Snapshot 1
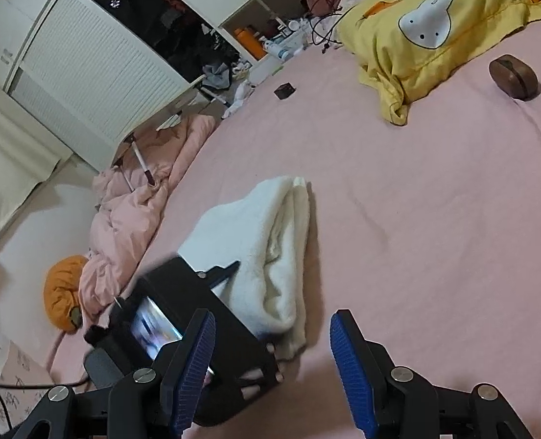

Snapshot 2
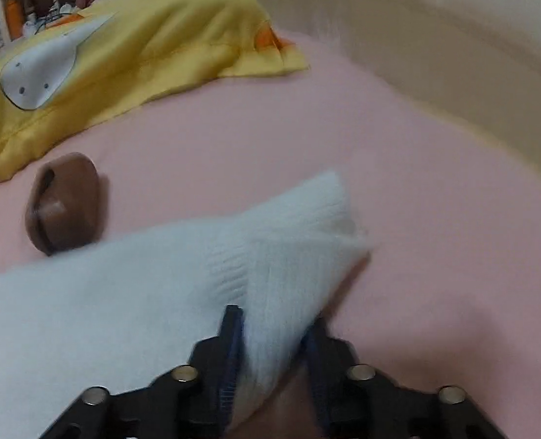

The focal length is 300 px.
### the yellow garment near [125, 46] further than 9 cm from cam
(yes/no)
yes

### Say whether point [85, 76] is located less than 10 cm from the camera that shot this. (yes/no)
no

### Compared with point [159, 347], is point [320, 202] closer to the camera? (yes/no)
no

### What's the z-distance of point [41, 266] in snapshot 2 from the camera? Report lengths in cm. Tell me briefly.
That's 13.3 cm.

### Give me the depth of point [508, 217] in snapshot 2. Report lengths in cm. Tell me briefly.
Roughly 13.7 cm.

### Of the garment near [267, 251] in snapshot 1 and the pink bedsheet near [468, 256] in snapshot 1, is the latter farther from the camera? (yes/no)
no

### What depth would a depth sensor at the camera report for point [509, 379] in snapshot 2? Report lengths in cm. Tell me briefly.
Its depth is about 8.6 cm.

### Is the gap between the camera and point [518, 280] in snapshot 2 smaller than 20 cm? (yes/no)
yes

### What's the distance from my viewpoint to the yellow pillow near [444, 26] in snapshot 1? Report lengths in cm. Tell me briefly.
Depth: 31.8 cm.

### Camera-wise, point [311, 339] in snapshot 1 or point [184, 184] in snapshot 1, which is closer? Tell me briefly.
Point [311, 339] in snapshot 1 is in front.

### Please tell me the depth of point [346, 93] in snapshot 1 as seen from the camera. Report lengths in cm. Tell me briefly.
The depth is 59.0 cm.

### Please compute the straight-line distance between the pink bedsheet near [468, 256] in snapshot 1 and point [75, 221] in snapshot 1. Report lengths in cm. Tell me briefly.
It comes to 194.2 cm.

